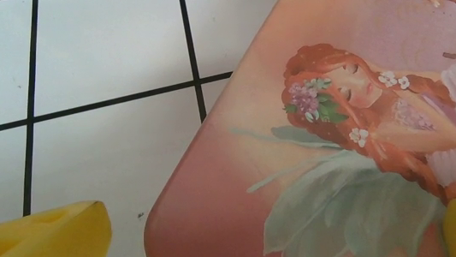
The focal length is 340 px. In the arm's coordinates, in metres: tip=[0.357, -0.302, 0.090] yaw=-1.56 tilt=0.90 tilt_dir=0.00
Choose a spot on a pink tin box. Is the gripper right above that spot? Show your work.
Pink tin box: pixel (366, 102)
Going straight down, the gripper lands at: (275, 217)
Error right in the picture ≈ 0.028 m
Error up in the picture ≈ 0.035 m
Picture right, in the arm's axes = (cos(yaw), sin(yaw)) = (cos(-1.56), sin(-1.56)) = (0.011, -1.000)
Picture up, in the arm's axes = (-sin(yaw), cos(yaw)) = (1.000, 0.011)
Move = error right · picture right + error up · picture up = 0.028 · (0.011, -1.000) + 0.035 · (1.000, 0.011) = (0.035, -0.028) m
Goal = tip + move = (0.357, -0.302) + (0.035, -0.028) = (0.392, -0.330) m
Distance to move = √(0.035² + (-0.028)²) = 0.045 m
Lined up (within 0.02 m)? 0.045 ≥ 0.02, so no
